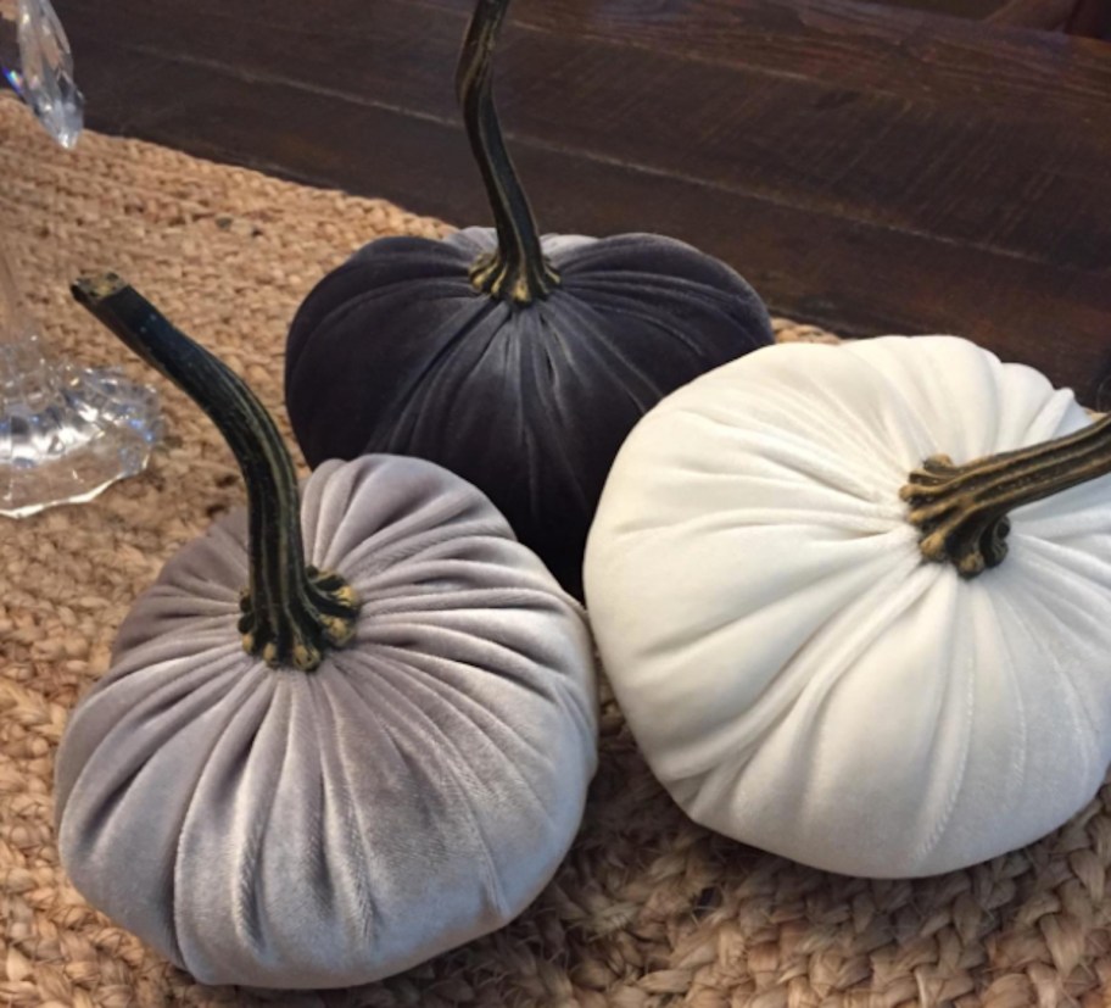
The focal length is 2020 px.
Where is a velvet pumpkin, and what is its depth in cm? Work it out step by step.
Pixel: (324, 717)
Edges: (319, 985), (329, 463)
Span in the image = √((329 - 319)² + (985 - 463)²) = 522 px
Actual span ≈ 13.5 cm
Distance = focal length · actual span / span in the image = 2020 · 13.5 / 522 = 52.2 cm
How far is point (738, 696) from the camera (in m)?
0.534
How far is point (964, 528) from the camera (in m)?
0.528
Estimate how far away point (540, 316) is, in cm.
64.8
